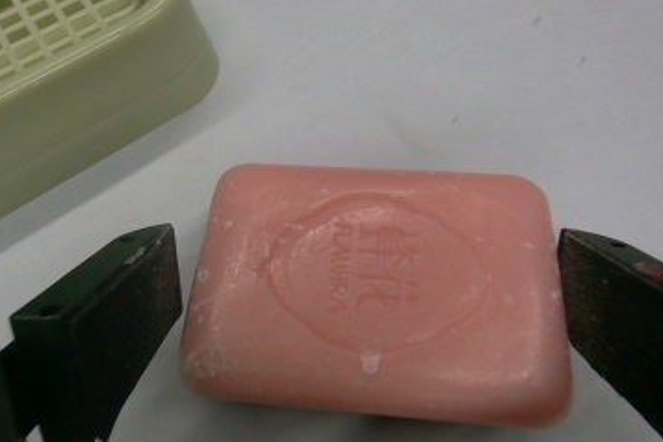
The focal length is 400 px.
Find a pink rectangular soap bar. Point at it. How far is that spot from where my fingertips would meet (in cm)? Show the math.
Where the fingertips would meet: pixel (357, 246), depth ≈ 11.4 cm
Pink rectangular soap bar: pixel (376, 307), depth ≈ 7.9 cm
Ahead = object depth − fingertip depth = 7.9 − 11.4 = -3.5 cm
Right of the fingertips ≈ 0.1 cm
Down from the fingertips ≈ 1.0 cm
Straight-line distance = √(ahead² + right² + down²) = √((-3.5)² + 0.1² + 1.0²) = 3.6 cm
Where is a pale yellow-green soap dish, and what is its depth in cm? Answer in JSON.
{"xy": [64, 73], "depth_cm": 10.5}
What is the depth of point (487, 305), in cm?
7.9
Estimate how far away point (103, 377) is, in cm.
6.3
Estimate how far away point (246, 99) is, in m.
0.14
